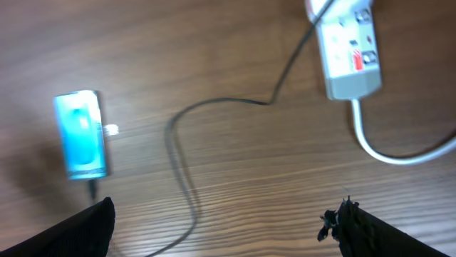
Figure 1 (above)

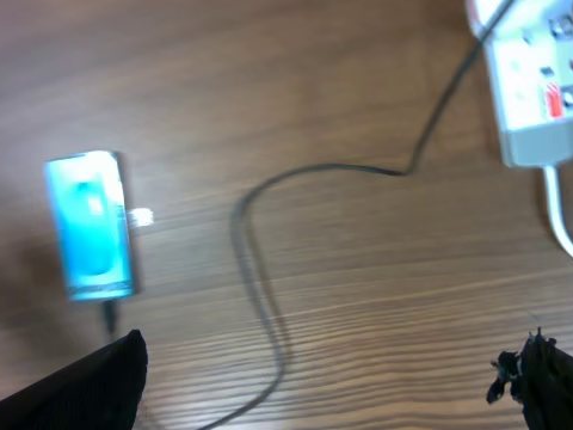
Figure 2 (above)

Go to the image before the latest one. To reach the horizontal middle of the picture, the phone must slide right.
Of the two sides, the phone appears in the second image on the left.
